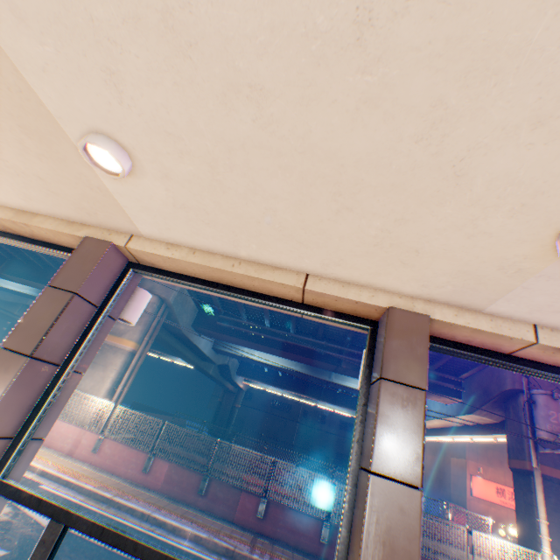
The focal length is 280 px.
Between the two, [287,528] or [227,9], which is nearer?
[227,9]

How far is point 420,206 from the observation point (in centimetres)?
150

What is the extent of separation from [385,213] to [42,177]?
2715mm

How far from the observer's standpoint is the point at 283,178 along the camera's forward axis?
1600 millimetres

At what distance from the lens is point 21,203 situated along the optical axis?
2.86 meters

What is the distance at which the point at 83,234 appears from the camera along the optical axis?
9.14 ft

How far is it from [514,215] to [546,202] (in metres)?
0.13

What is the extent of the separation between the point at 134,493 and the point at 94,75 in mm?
12232

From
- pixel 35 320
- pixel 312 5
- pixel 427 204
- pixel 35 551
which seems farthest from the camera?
pixel 35 320

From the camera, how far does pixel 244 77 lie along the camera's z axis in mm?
1191

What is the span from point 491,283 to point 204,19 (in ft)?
7.00

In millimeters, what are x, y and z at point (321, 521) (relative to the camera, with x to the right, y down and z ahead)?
(1455, 8472, 9805)

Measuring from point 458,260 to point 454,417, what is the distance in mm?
20584

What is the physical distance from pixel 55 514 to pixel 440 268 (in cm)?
311

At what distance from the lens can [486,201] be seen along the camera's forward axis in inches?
53.7

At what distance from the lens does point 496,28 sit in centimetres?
86

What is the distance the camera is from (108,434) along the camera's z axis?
1134 cm

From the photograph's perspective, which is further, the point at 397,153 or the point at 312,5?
the point at 397,153

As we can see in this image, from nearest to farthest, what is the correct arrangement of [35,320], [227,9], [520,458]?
[227,9]
[35,320]
[520,458]

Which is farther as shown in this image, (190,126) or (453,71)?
(190,126)

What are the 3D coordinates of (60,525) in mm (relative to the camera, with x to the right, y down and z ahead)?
(-1475, 1652, 1885)

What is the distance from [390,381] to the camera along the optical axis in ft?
6.42

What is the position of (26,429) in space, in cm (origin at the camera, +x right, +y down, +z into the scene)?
(-198, 116, 219)
